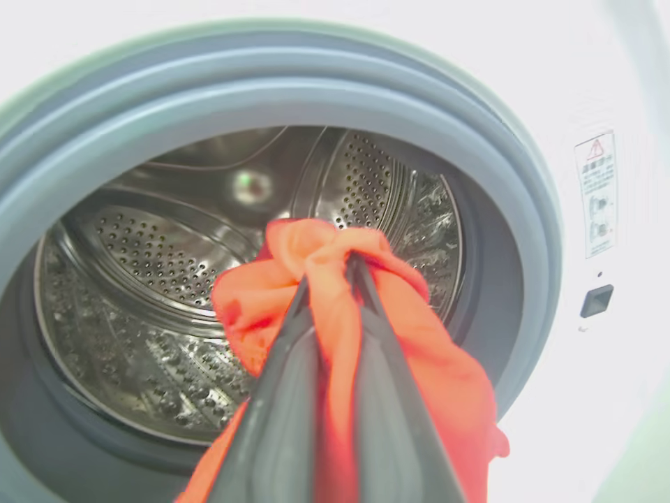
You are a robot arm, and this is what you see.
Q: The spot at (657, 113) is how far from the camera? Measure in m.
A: 0.163 m
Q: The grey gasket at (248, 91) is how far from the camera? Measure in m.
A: 0.122 m
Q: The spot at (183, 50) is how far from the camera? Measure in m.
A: 0.114 m
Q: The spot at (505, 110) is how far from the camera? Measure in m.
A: 0.148 m
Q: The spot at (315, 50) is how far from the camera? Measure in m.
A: 0.120 m
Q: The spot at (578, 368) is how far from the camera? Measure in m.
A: 0.258 m
